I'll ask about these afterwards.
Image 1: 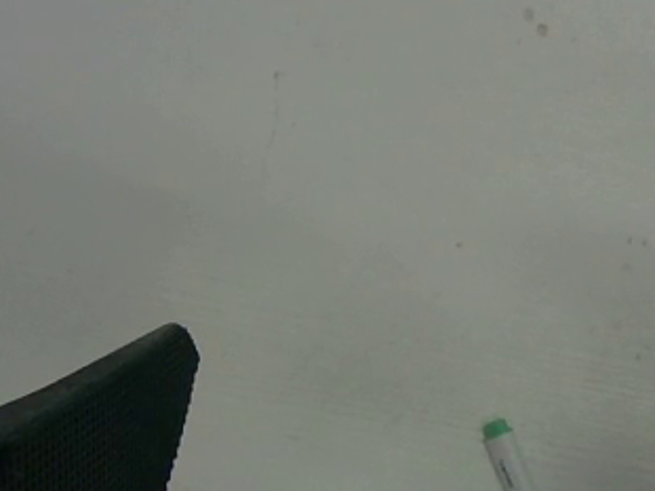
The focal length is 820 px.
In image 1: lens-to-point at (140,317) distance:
0.380 m
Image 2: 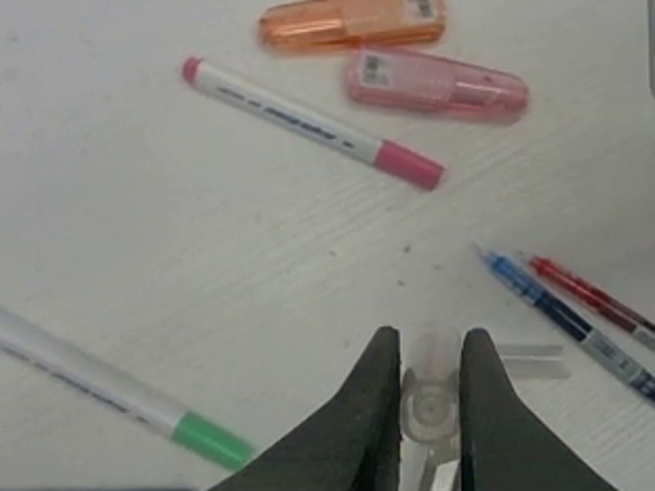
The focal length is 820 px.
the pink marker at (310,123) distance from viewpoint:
0.370 m
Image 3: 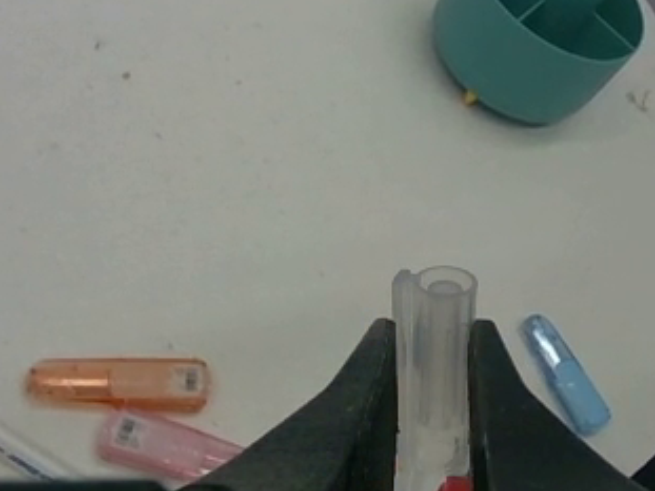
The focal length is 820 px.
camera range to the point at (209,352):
0.465 m
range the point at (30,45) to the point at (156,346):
0.207 m
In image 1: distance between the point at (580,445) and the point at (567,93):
0.181 m
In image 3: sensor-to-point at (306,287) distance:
0.504 m
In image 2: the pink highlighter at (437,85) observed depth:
0.371 m
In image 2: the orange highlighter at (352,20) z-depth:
0.376 m
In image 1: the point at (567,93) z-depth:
0.418 m
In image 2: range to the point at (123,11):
0.384 m
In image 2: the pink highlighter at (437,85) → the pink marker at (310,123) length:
0.059 m
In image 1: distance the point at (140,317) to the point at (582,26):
0.270 m
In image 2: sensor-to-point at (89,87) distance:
0.377 m
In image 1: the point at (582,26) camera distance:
0.430 m
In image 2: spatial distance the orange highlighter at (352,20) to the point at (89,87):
0.118 m
